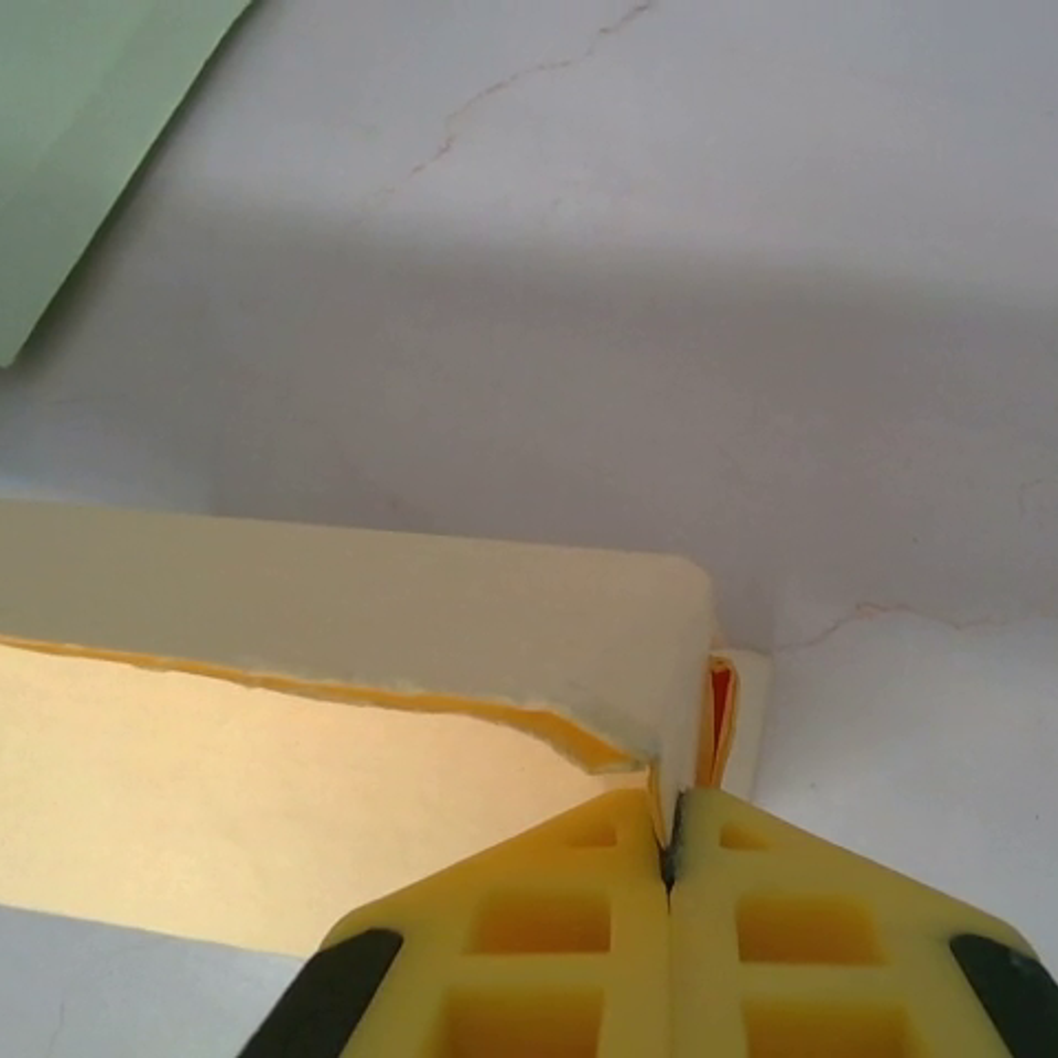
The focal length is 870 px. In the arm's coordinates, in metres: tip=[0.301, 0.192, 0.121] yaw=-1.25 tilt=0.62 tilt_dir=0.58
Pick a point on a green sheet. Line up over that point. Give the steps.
Green sheet: pixel (71, 82)
Where the gripper would land: (752, 736)
Offset right in the image ≈ -0.205 m
Offset up in the image ≈ 0.186 m
Image right, in the arm's axes = (cos(yaw), sin(yaw)) = (cos(-1.25), sin(-1.25)) = (0.315, -0.949)
Image up, in the arm's axes = (-sin(yaw), cos(yaw)) = (0.949, 0.315)
Move = offset right × image right + offset up × image up = -0.205 × (0.315, -0.949) + 0.186 × (0.949, 0.315) = (0.112, 0.253) m
Target = tip + move = (0.301, 0.192) + (0.112, 0.253) = (0.413, 0.445) m
Distance to move = √(0.112² + 0.253²) = 0.277 m
Lined up before moving (within 0.02 m)? 0.277 ≥ 0.02, so no
